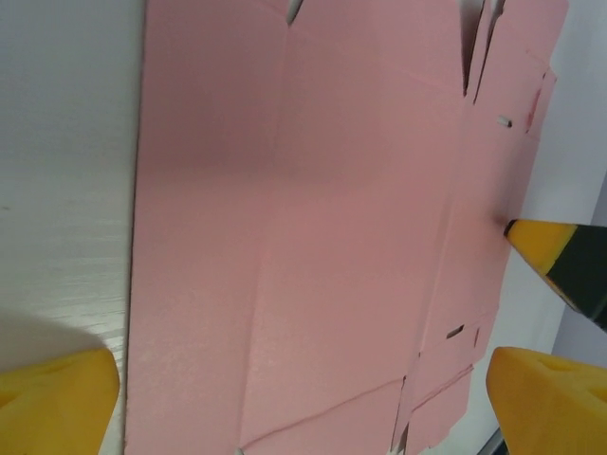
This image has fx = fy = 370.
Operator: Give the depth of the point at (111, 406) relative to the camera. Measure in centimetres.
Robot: Approx. 8.8 centimetres.
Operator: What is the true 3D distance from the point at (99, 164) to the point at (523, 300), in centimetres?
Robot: Approx. 41.3 centimetres.
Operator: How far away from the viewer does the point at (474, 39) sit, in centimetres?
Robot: Approx. 18.1 centimetres.
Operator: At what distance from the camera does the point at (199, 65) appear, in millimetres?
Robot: Approx. 90 millimetres.
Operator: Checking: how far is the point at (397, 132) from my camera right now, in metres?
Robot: Approx. 0.154 metres.
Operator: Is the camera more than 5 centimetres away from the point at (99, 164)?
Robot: Yes.
